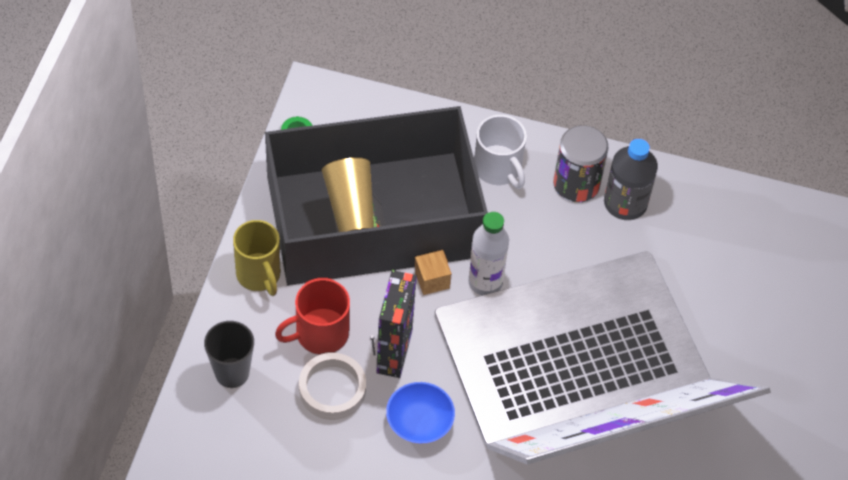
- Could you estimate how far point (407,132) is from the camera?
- 2.77m
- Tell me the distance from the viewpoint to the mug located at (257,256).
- 2.72m
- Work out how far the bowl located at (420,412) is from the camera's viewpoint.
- 2.59m
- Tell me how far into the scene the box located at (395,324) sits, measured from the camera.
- 2.50m
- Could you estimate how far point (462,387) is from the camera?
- 2.62m
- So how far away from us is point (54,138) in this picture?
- 2.73m
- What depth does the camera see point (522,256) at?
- 2.75m
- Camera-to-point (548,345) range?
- 2.65m
